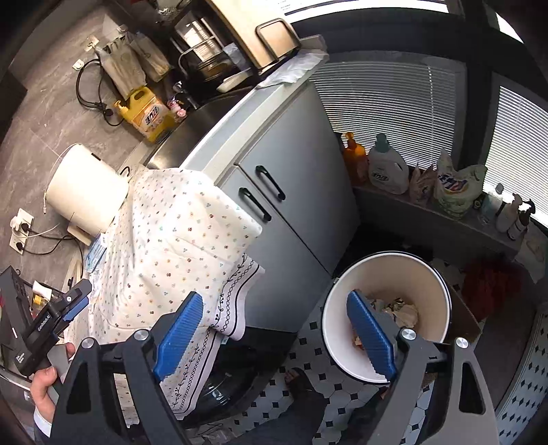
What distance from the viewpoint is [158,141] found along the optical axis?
2.018ft

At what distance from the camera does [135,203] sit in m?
0.405

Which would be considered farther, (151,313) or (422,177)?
(422,177)

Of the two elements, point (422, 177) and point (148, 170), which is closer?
point (148, 170)

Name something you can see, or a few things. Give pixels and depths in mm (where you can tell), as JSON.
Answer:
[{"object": "grey cabinet", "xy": [294, 212], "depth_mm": 591}, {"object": "window ledge", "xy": [438, 212]}, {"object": "tiled floor", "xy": [328, 386], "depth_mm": 813}, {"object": "white bin", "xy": [387, 308]}]

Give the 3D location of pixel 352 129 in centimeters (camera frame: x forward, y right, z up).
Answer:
(69.3, 29.9, 40.0)

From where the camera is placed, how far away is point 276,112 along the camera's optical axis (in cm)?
41.0

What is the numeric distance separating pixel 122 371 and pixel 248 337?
0.663 m

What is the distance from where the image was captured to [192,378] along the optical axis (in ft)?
1.462

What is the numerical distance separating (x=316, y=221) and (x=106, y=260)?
645 mm

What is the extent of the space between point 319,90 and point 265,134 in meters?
0.403

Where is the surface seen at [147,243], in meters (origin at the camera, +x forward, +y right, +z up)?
(0.309, -0.213, -0.015)

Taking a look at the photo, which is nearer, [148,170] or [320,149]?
[148,170]

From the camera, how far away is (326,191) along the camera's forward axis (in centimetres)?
67.7

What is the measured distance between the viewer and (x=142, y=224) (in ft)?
1.134

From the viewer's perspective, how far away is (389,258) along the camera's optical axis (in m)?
0.354

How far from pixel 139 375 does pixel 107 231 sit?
645 millimetres

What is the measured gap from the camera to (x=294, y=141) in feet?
1.596
